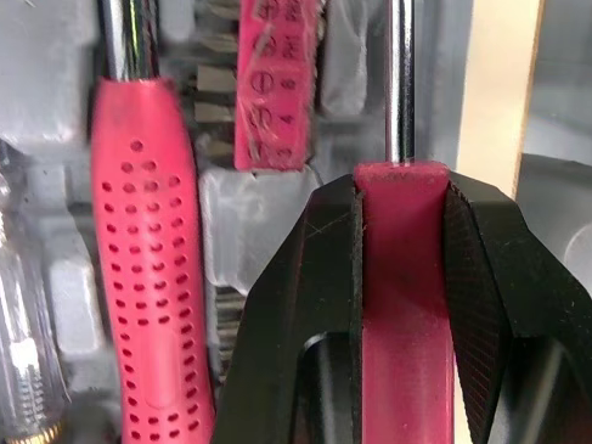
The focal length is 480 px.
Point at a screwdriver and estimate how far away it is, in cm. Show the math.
Pixel: (144, 178)
Edge pixels: (93, 157), (191, 150)
Span in the image = sqrt((191 - 93)**2 + (157 - 150)**2) = 98 px
True span ~ 2.0 cm
Distance from the camera = focal length * true span / span in the image = 480 * 2.0 / 98 = 9.8 cm
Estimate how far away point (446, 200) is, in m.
0.088
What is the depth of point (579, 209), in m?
0.258
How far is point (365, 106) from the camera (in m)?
0.118
